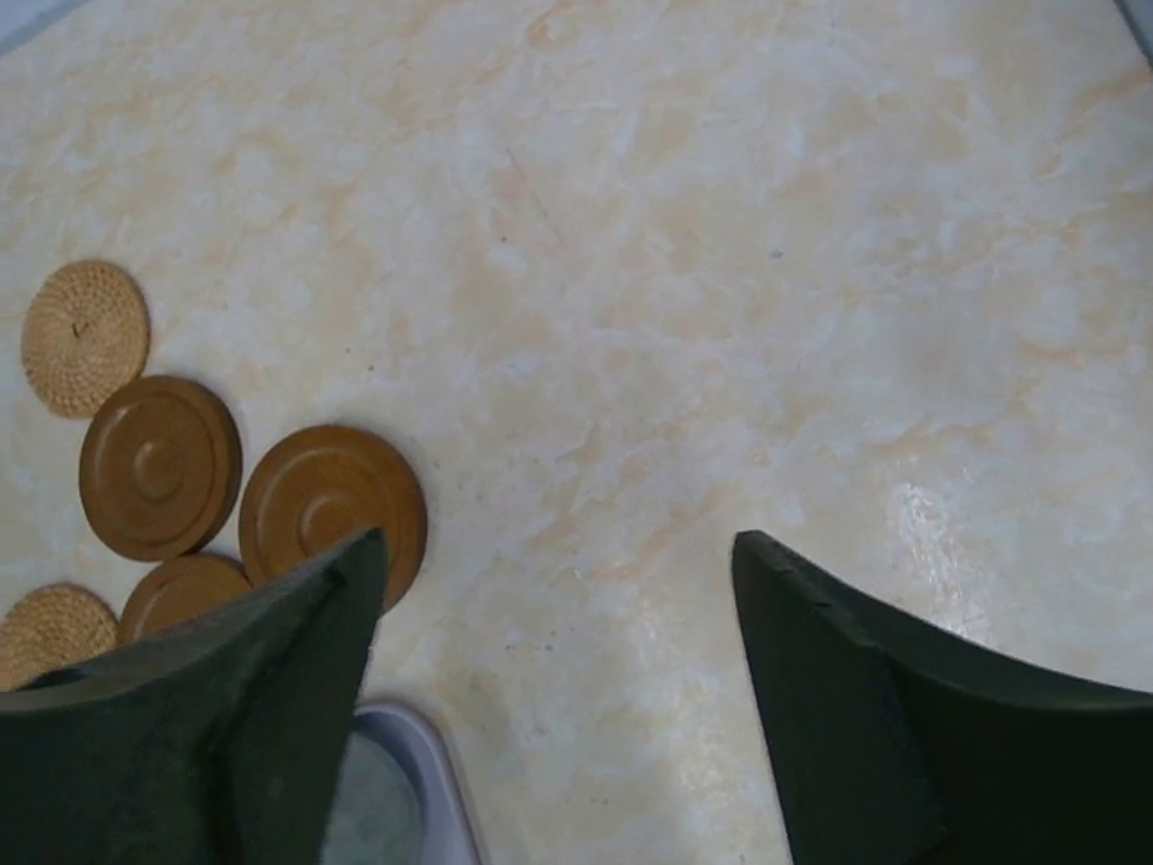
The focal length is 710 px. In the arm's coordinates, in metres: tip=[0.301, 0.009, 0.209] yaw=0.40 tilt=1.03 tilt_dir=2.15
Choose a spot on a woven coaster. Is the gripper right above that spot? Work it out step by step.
Woven coaster: at (85, 323)
Spot straight below the gripper: (681, 531)
Gap right in the image ~ -0.365 m
Gap up in the image ~ 0.125 m
Image right, in the arm's axes = (cos(yaw), sin(yaw)) = (cos(0.40), sin(0.40)) = (0.921, 0.389)
Image up, in the arm's axes = (-sin(yaw), cos(yaw)) = (-0.389, 0.921)
Move = gap right * image right + gap up * image up = -0.365 * (0.921, 0.389) + 0.125 * (-0.389, 0.921) = (-0.385, -0.027) m
Target = tip + move = (0.301, 0.009) + (-0.385, -0.027) = (-0.084, -0.018) m
Distance to move = sqrt((-0.385)**2 + (-0.027)**2) = 0.386 m
Lined up (within 0.02 m)? 0.386 >= 0.02, so no
